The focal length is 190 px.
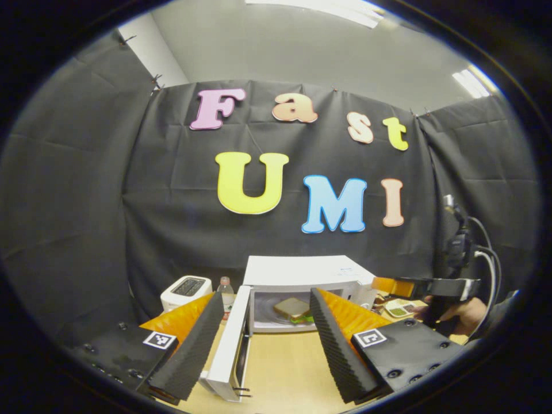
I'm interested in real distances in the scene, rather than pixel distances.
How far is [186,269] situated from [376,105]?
5.473ft

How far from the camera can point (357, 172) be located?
0.92 m

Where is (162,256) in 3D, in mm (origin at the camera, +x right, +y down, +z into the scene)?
(-555, 273, 748)

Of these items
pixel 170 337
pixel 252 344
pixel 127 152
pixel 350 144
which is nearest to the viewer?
pixel 170 337

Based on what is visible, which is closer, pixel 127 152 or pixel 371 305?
pixel 371 305

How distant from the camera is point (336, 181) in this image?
0.90m

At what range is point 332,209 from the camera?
881 millimetres

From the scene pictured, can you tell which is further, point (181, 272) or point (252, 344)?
point (181, 272)

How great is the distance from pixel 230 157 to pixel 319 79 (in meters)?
1.73

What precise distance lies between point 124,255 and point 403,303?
1.39 meters

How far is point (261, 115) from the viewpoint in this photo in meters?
0.88

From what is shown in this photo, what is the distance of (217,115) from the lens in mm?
865

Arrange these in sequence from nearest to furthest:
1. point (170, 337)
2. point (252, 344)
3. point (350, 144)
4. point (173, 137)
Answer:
point (170, 337)
point (252, 344)
point (173, 137)
point (350, 144)

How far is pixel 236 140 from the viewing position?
2.826 ft

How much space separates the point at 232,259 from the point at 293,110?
956 millimetres

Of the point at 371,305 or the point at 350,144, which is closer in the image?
the point at 371,305

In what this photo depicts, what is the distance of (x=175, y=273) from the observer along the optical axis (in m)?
0.76

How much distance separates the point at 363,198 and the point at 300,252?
468mm

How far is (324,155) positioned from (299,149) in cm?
13.6

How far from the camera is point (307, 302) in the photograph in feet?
2.02

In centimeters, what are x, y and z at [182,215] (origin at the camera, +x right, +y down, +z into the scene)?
(-43.1, 4.2, 77.1)

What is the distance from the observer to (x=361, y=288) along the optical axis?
472 mm

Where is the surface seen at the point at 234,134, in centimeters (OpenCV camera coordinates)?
(-21.0, -42.3, 86.2)
